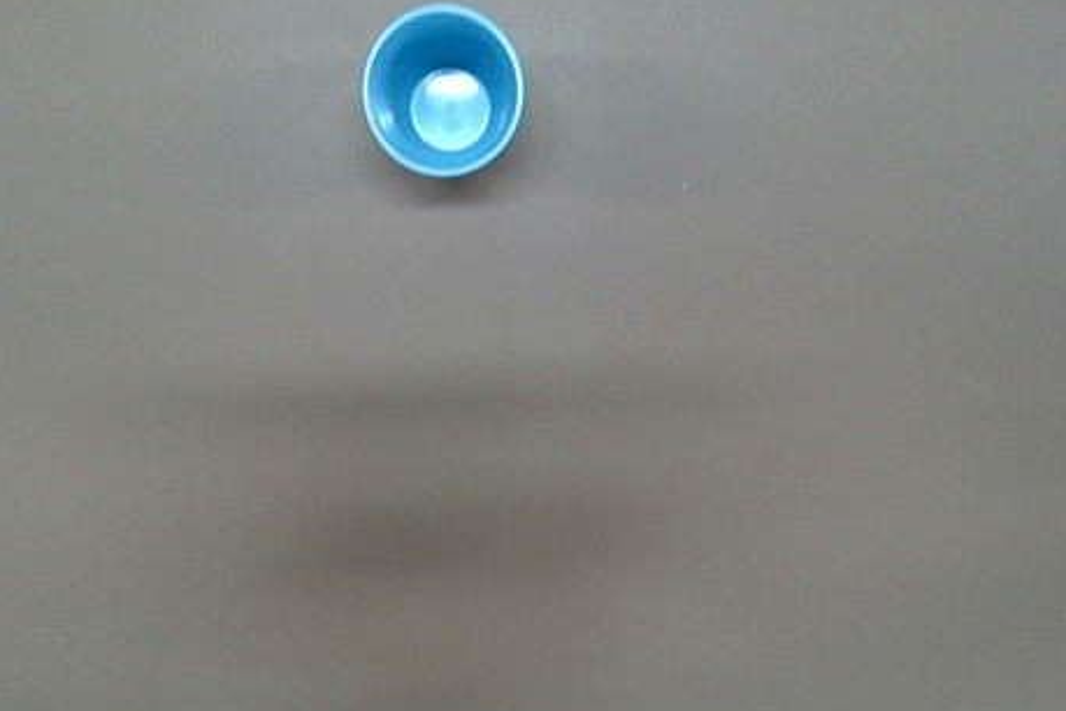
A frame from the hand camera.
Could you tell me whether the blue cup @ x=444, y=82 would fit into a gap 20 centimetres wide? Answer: yep
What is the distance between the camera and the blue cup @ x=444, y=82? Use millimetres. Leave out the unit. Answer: 525
